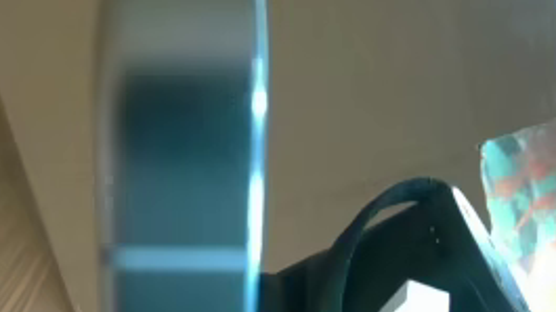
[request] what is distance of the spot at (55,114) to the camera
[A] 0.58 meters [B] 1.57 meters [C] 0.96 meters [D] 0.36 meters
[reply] [C]
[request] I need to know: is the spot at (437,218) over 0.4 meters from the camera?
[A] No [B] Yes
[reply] [A]
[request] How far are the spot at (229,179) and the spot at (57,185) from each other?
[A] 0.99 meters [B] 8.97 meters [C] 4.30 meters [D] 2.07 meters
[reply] [A]
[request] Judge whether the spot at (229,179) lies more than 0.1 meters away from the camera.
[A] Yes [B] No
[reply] [B]
